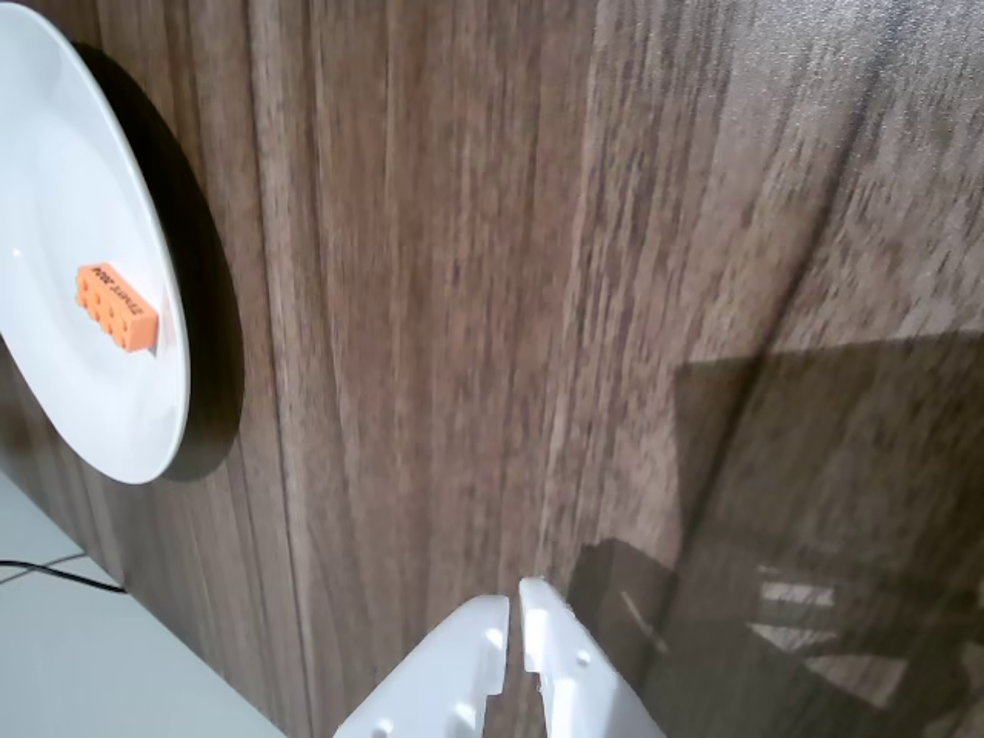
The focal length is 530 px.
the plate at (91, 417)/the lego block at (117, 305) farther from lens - The plate.
